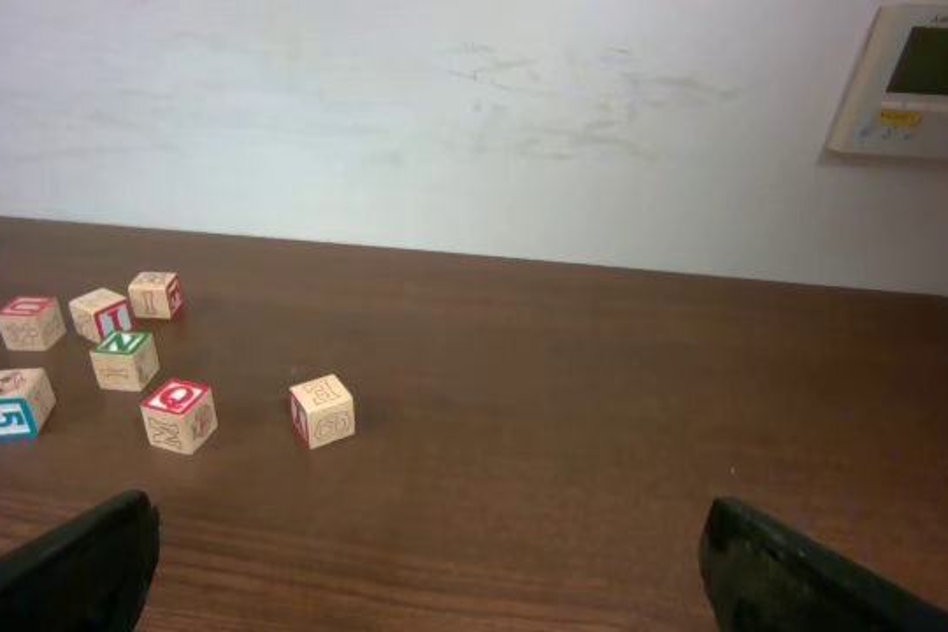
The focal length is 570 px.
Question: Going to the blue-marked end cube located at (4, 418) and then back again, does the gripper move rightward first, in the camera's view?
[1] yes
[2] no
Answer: 2

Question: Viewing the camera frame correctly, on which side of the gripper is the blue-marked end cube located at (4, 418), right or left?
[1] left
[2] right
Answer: 1

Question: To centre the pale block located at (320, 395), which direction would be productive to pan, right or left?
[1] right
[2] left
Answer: 2

